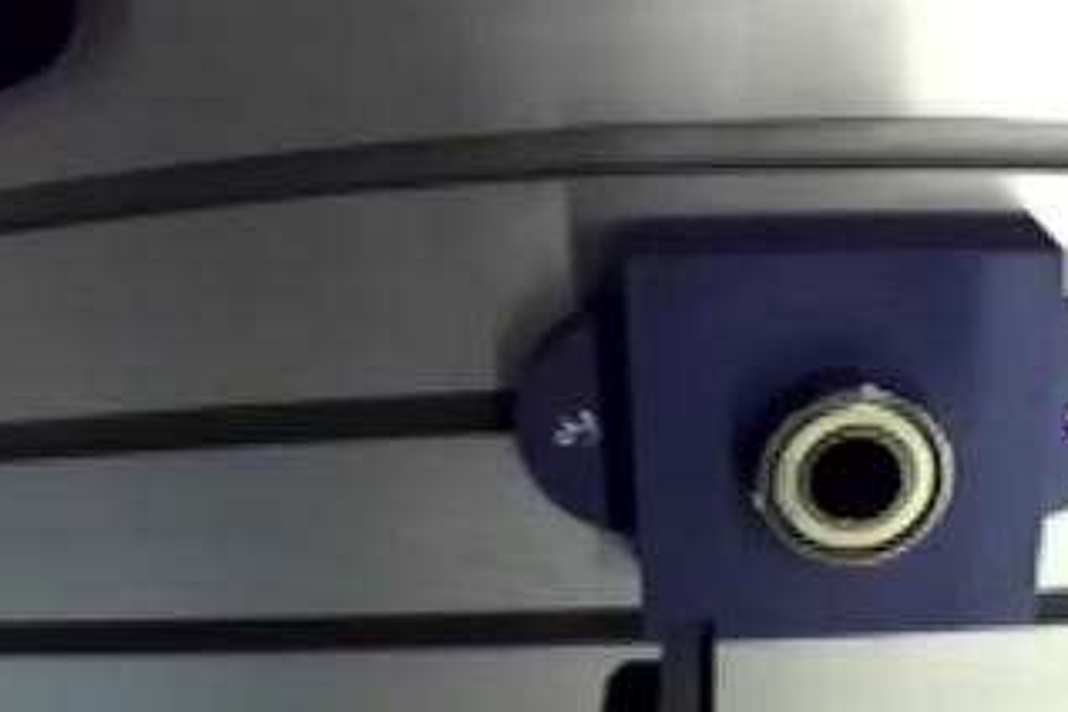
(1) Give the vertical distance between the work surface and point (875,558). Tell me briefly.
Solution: Relative to the work surface, the height of point (875,558) is 3 centimetres.
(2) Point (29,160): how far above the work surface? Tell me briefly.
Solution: Relative to the work surface, the height of point (29,160) is 0 centimetres.
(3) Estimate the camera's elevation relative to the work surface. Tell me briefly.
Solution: The camera is 23 centimetres above the work surface.
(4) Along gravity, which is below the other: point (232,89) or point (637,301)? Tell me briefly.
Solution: The one that's lower is point (232,89).
